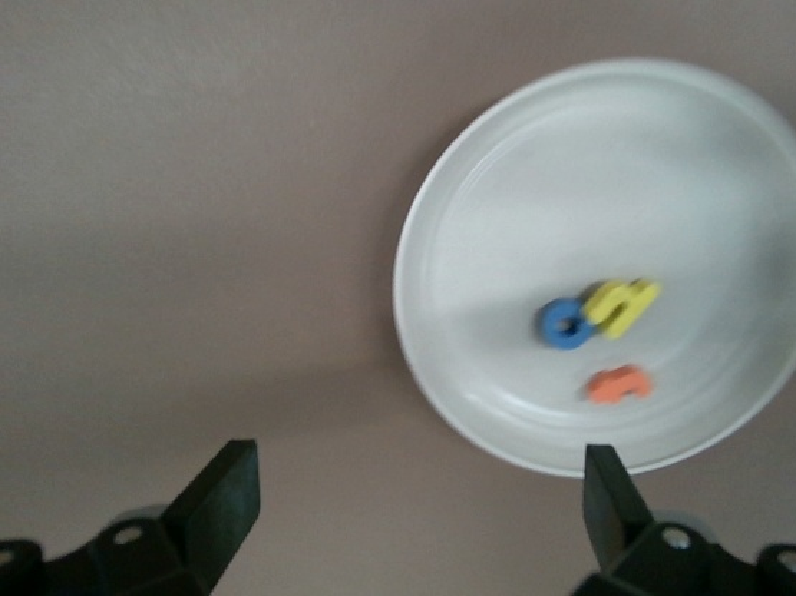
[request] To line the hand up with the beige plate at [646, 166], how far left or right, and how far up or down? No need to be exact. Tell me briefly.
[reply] 0.10 m right and 0.09 m up.
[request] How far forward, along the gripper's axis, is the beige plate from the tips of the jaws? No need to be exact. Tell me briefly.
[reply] Something like 0.10 m.
